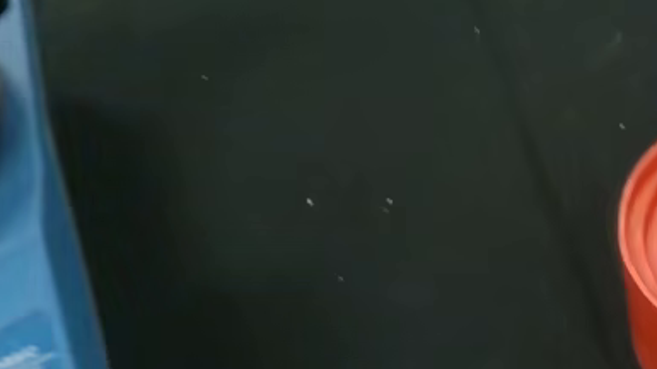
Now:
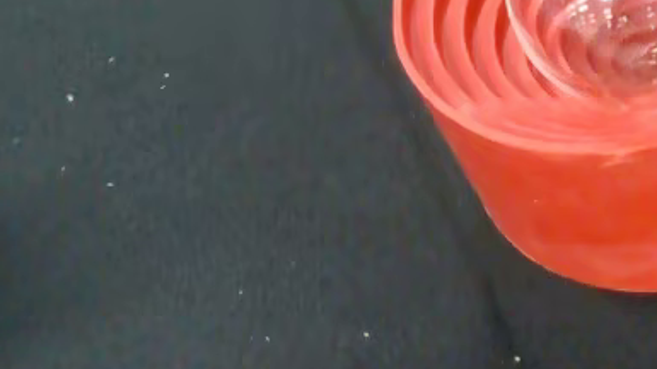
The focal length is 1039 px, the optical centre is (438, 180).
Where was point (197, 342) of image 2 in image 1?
out of view
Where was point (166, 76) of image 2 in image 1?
[384, 201]
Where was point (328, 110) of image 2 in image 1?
[519, 258]
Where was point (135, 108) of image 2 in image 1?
[362, 221]
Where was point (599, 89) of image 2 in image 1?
out of view
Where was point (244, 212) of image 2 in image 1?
[450, 324]
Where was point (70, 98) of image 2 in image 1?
[309, 201]
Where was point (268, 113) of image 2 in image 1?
[471, 250]
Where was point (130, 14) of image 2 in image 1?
[359, 143]
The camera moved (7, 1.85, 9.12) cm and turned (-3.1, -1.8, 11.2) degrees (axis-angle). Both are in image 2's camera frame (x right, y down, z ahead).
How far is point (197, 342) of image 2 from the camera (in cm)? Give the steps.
In image 1: out of view, so can't triangulate
Depth ≈ 24.2 cm
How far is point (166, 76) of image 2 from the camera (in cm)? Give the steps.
In image 1: (384, 201)
Lens distortion: small
Corrected for the turn = (384, 201) rotated by (3.1, 1.8, -11.2) degrees = (416, 152)
Parallax in x = 416 − 166 = 250 px
Pixels from centre = 416 − 438 = -22 px
Depth = (focal length × move right − pixels from centre × move ahead) / parallax = (1039 × 7 − (-22) × 9.12) / 250 = (7273 − (-200.64)) / 250 = 7473.64 / 250 = 29.9 cm
